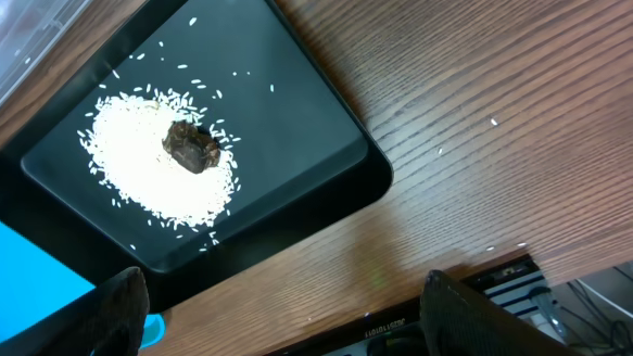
**Question:** Does reaching the black tray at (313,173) mean moving the hand left or right?
**Answer:** Right.

**Question:** How far is the black tray beyond where the jaws currently end, along the gripper axis in millimeters? Roughly is fine.
**Answer:** Around 184 millimeters.

